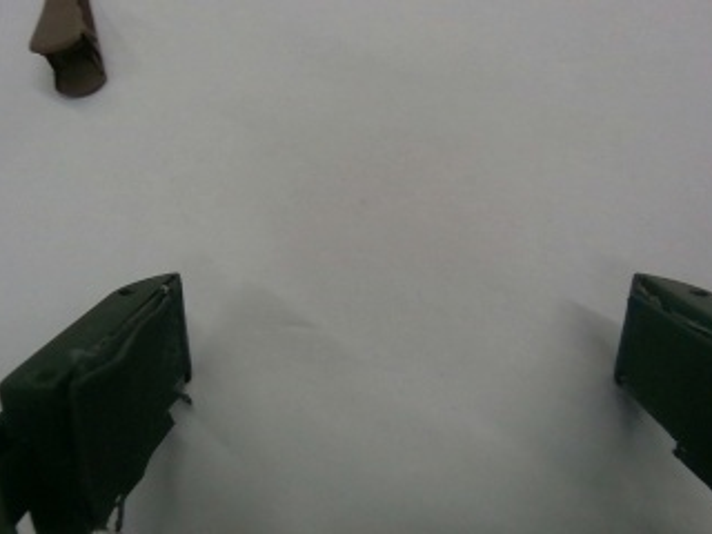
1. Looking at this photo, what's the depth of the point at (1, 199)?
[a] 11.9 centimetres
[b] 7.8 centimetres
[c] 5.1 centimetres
[a] 11.9 centimetres
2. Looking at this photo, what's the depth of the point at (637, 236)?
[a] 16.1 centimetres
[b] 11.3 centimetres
[b] 11.3 centimetres
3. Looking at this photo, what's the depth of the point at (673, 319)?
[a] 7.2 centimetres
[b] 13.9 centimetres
[a] 7.2 centimetres
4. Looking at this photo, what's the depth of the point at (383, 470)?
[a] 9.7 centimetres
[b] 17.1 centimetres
[a] 9.7 centimetres
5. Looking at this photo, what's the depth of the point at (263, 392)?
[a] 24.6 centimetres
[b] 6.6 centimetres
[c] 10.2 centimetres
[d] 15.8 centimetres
[c] 10.2 centimetres
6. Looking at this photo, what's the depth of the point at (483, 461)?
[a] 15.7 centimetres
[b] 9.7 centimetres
[b] 9.7 centimetres
